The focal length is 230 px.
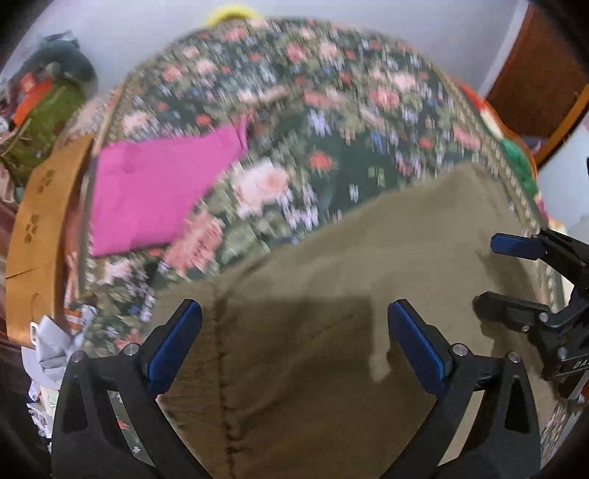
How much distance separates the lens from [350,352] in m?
0.12

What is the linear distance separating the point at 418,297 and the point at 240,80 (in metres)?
0.45

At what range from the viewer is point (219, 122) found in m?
0.34

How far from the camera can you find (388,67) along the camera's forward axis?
0.33 m

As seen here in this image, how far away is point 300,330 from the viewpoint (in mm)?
121

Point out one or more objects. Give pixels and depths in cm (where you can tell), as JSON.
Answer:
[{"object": "bed", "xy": [331, 110], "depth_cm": 21.5}, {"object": "olive pants", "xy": [349, 294], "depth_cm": 13.1}, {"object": "wooden board", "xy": [40, 220]}, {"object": "folded pink garment", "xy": [154, 192], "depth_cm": 25.0}]

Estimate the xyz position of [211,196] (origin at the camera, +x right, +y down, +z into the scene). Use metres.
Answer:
(-0.077, -0.038, 0.195)

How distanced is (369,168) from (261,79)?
315 mm

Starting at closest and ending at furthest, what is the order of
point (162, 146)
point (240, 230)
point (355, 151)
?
point (240, 230) < point (355, 151) < point (162, 146)

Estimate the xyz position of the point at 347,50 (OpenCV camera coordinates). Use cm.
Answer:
(11.0, -39.2, 34.4)

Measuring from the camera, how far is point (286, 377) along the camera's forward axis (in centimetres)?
10.8

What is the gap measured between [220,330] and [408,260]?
0.13m

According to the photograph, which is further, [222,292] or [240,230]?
[240,230]

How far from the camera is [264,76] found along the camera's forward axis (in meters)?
0.35

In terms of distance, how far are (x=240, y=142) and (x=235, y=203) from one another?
0.13 meters

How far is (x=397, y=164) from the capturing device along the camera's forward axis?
0.685ft

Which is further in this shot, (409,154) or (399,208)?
(409,154)

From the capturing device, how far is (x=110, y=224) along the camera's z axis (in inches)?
8.69
